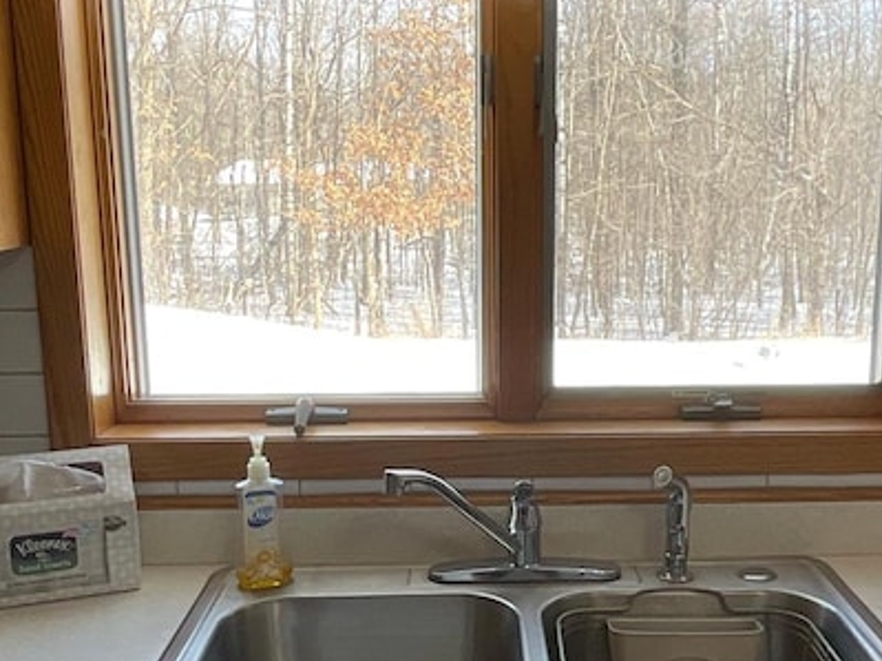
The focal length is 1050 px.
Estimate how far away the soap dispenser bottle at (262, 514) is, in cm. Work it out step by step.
Endpoints: (263, 436), (263, 594)
Physical span ≈ 22.0 cm
Span in the image = 594 - 436 = 158 px
Depth = focal length · physical span / span in the image = 1050 · 22.0 / 158 = 146.2 cm
